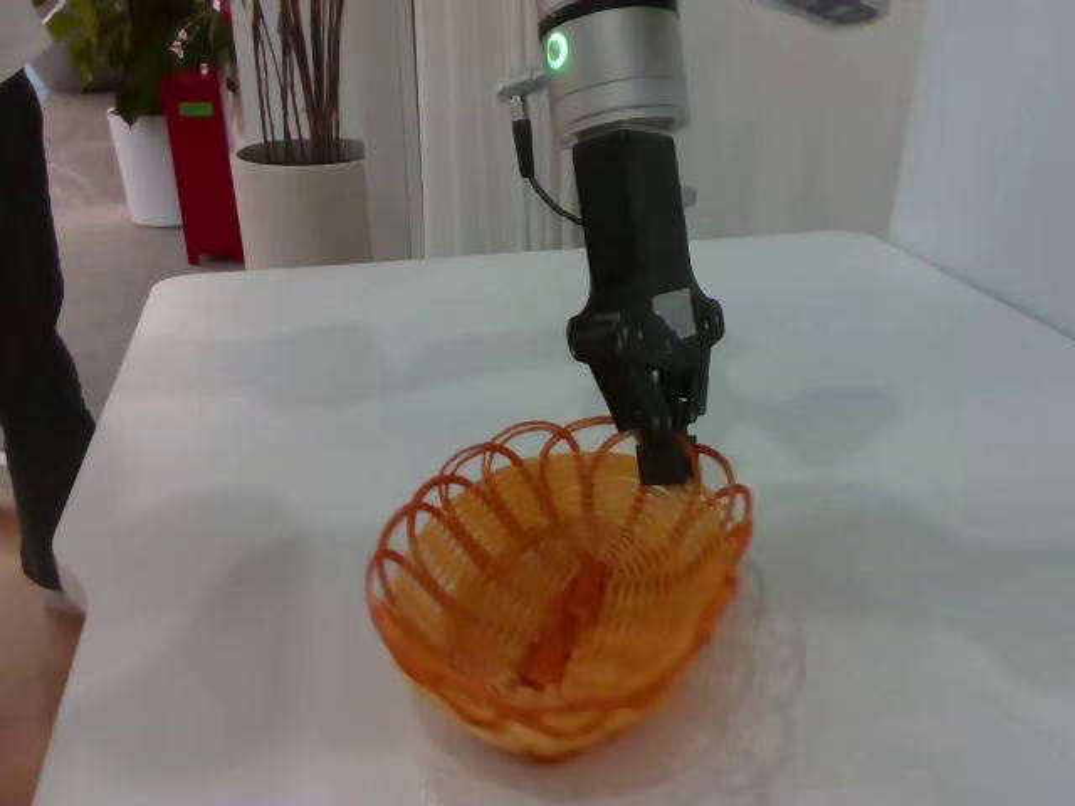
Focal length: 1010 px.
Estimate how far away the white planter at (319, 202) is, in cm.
237.5
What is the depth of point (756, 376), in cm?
62.2
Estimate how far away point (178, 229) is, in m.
3.269
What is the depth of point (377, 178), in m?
2.537
